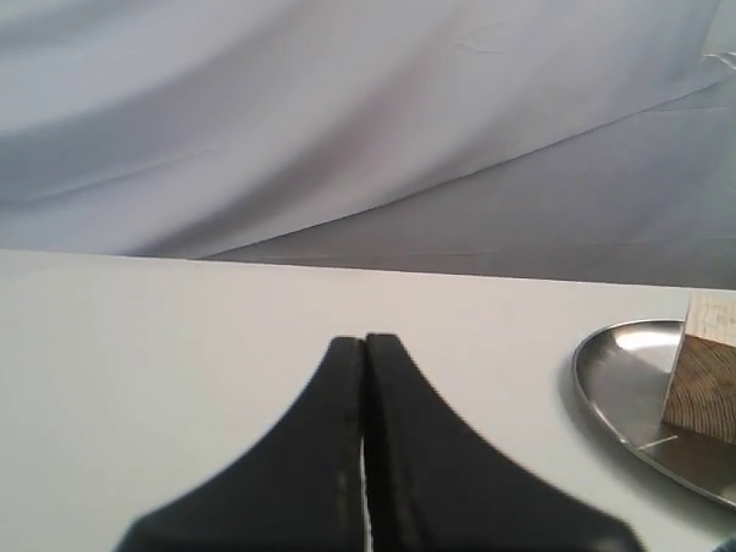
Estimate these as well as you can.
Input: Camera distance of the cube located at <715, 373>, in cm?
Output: Roughly 45.2 centimetres
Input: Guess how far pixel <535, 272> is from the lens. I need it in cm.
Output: Roughly 116.9 centimetres
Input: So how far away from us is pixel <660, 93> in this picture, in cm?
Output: Roughly 105.9 centimetres
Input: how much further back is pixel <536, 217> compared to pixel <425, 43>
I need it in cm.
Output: Roughly 15.4 centimetres
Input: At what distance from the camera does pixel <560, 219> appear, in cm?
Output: Roughly 113.5 centimetres
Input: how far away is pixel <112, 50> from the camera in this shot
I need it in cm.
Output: Roughly 98.5 centimetres
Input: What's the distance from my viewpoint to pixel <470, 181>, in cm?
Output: Roughly 109.4 centimetres
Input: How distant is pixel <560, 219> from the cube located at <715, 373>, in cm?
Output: Roughly 71.3 centimetres
